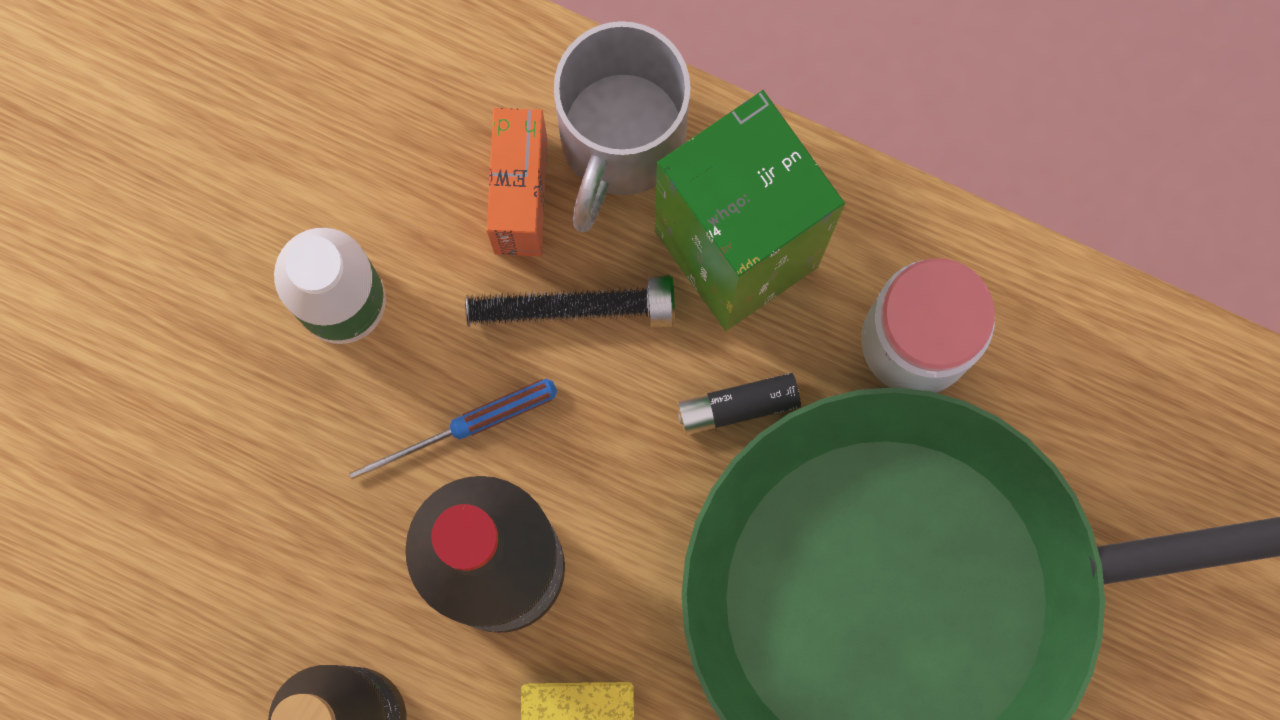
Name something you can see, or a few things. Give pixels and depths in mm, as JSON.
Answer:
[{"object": "screwdriver", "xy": [478, 419], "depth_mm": 1441}, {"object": "box", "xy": [517, 182], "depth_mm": 1394}]

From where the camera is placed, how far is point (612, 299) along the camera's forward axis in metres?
1.441

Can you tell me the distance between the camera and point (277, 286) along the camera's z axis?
1.373 meters

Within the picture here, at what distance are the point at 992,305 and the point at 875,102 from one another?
896mm

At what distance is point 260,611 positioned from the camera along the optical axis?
143.9 cm

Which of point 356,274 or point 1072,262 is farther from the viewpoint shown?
point 1072,262

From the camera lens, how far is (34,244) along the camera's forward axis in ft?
4.816

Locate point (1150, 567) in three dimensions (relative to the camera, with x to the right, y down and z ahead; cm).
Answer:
(28.9, 11.7, 139.5)

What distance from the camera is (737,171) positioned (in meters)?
1.271

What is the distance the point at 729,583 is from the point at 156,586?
335mm

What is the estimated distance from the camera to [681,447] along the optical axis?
1452 mm

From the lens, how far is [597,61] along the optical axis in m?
1.432

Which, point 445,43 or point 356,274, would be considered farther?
point 445,43

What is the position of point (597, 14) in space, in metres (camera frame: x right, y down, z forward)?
(-0.039, -0.313, 2.235)

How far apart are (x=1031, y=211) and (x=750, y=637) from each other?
88.0 cm

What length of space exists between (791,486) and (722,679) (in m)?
0.122

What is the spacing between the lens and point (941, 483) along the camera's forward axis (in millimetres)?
1445
